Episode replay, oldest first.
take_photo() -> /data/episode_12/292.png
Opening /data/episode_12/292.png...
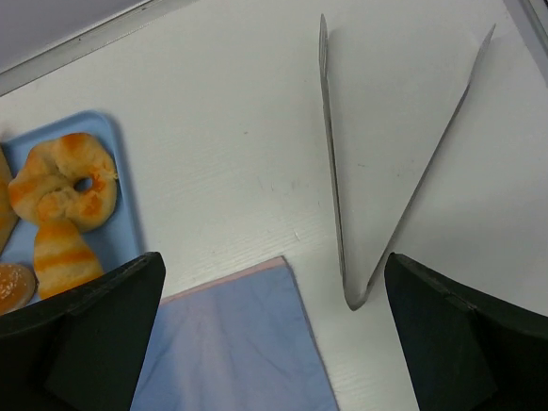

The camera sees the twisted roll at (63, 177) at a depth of 38.0 centimeters.
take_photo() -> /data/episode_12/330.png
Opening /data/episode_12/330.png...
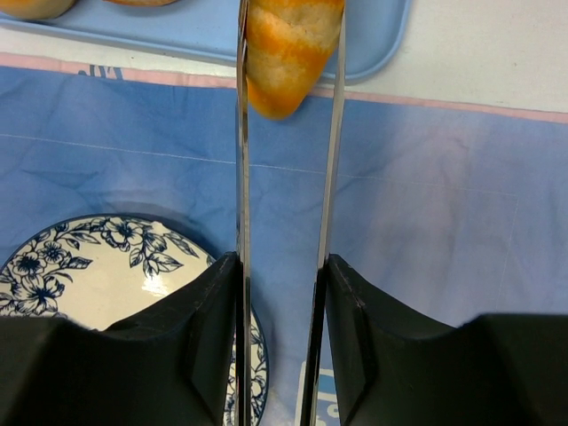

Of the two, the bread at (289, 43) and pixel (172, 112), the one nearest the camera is the bread at (289, 43).
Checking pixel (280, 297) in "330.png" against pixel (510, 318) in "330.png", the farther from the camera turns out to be pixel (280, 297) in "330.png".
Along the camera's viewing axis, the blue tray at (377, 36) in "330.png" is 21.8 centimeters out.
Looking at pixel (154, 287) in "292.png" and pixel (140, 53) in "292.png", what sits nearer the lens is pixel (154, 287) in "292.png".
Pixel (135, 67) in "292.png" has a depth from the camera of 41.5 centimeters.
